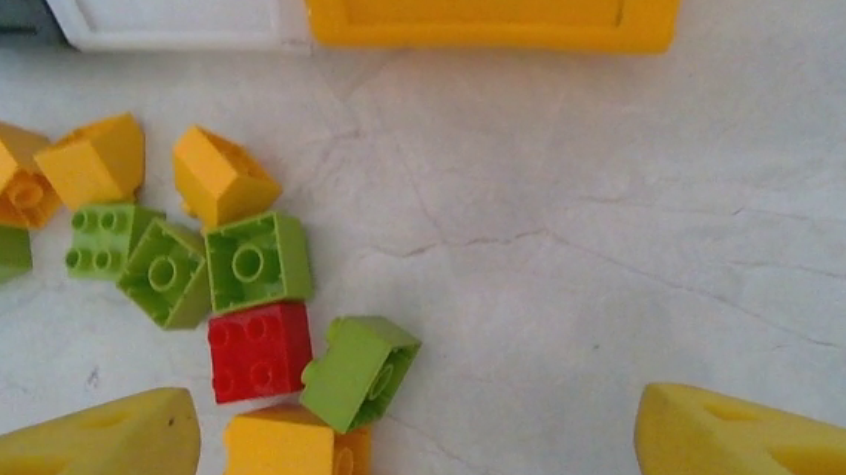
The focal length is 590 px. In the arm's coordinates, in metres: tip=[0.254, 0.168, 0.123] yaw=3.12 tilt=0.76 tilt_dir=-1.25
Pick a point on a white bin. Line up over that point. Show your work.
White bin: pixel (161, 8)
Spot straight below the gripper: (516, 376)
Error right in the image ≈ -0.123 m
Error up in the image ≈ 0.138 m
Image right, in the arm's axes = (cos(yaw), sin(yaw)) = (cos(3.12), sin(3.12)) = (-1.000, 0.022)
Image up, in the arm's axes = (-sin(yaw), cos(yaw)) = (-0.022, -1.000)
Move = error right * image right + error up * image up = -0.123 * (-1.000, 0.022) + 0.138 * (-0.022, -1.000) = (0.120, -0.141) m
New position = tip + move = (0.254, 0.168) + (0.120, -0.141) = (0.374, 0.027) m
Length of the move = sqrt(0.120^2 + (-0.141)^2) = 0.185 m
Lined up before the move (within 0.02 m)? 0.185 >= 0.02, so no
